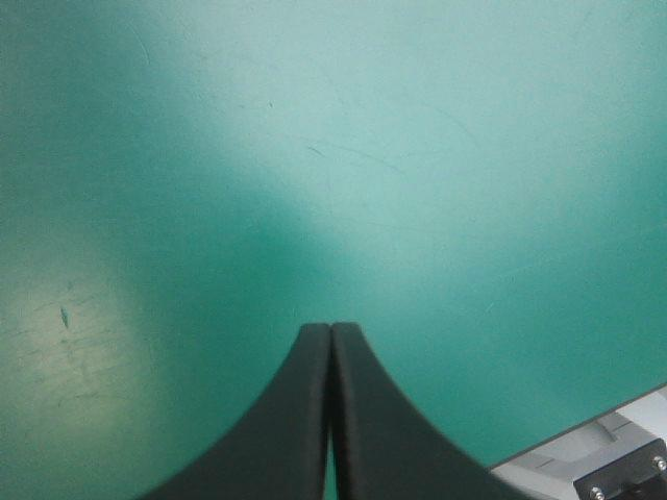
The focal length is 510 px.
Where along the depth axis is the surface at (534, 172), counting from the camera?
269 millimeters
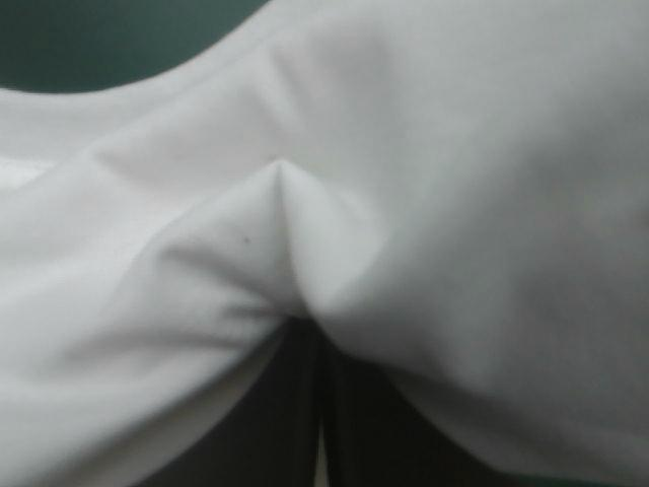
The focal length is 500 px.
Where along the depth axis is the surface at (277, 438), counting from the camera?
69 millimeters
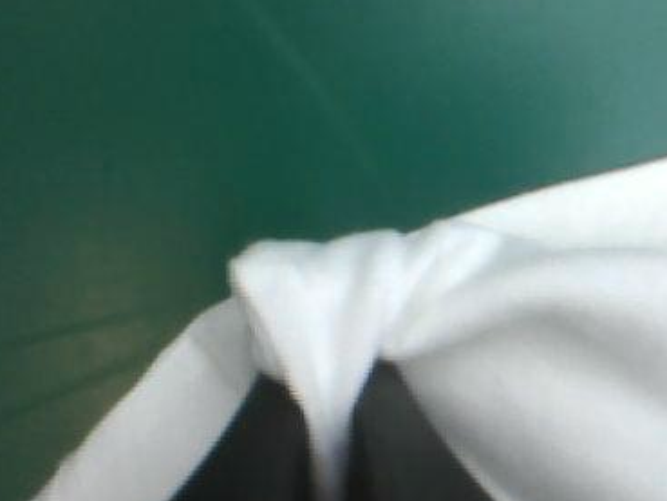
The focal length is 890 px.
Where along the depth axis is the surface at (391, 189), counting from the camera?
143 millimeters
